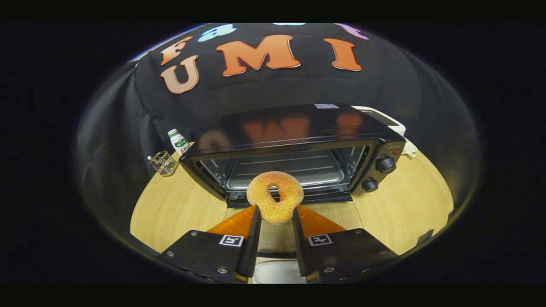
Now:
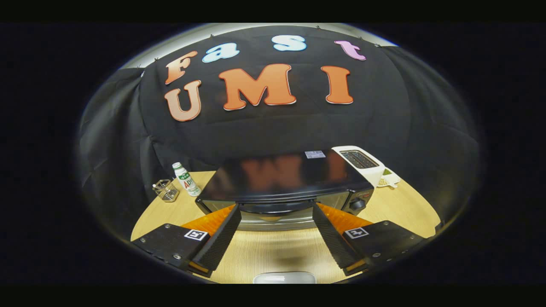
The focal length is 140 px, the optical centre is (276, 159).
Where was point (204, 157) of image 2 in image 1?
[206, 126]
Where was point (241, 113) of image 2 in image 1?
[241, 78]
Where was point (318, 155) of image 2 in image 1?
[330, 107]
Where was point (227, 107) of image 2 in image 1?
[226, 73]
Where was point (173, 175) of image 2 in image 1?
[175, 151]
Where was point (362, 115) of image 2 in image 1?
[372, 82]
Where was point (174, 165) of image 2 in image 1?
[169, 132]
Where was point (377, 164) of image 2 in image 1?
[395, 124]
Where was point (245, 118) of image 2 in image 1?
[246, 82]
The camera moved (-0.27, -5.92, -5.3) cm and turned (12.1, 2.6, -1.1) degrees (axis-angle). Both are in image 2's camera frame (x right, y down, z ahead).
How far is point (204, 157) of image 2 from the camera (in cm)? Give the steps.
In image 1: (206, 126)
Lens distortion: too large to triangulate
Depth by eye ≈ 89.0 cm
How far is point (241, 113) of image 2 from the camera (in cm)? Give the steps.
In image 1: (241, 78)
Lens distortion: too large to triangulate
Depth by eye ≈ 72.4 cm
